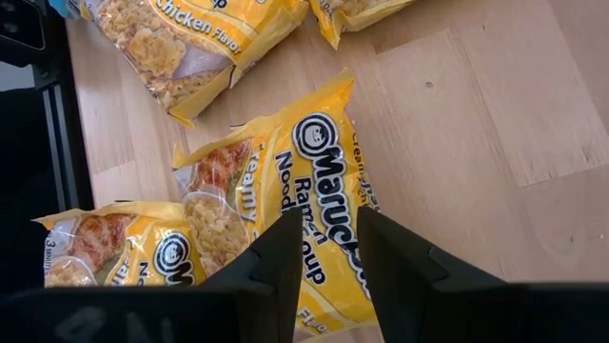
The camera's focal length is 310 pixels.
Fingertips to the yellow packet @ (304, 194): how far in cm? Around 4.7 cm
